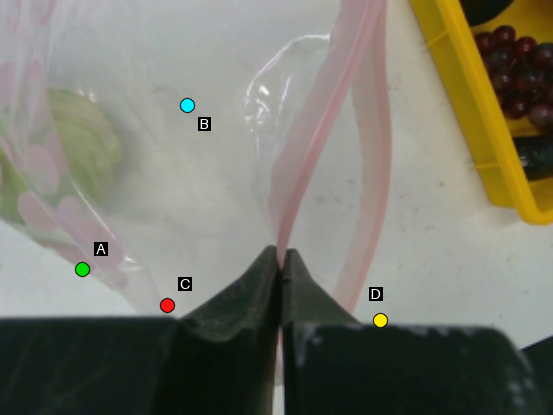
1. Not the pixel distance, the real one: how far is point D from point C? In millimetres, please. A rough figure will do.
Approx. 198 millimeters
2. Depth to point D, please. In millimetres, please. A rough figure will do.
Approx. 354 millimeters
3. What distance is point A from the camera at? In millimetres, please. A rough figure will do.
Approx. 309 millimeters
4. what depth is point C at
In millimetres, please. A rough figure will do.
Approx. 327 millimeters
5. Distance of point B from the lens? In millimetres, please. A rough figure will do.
Approx. 325 millimeters
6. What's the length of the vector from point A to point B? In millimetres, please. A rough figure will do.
Approx. 160 millimeters
